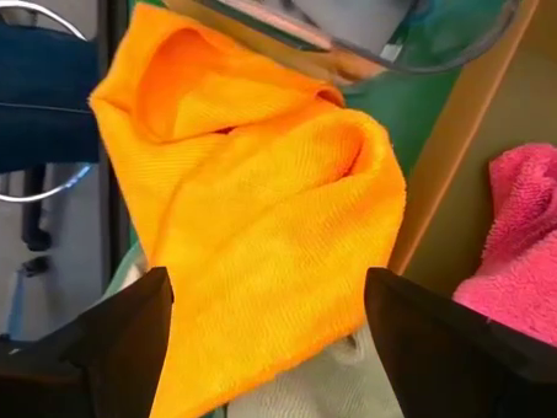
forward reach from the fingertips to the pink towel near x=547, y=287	2.1 inches.
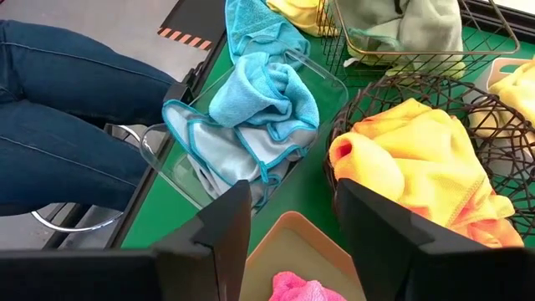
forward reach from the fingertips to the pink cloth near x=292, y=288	6.5 inches.
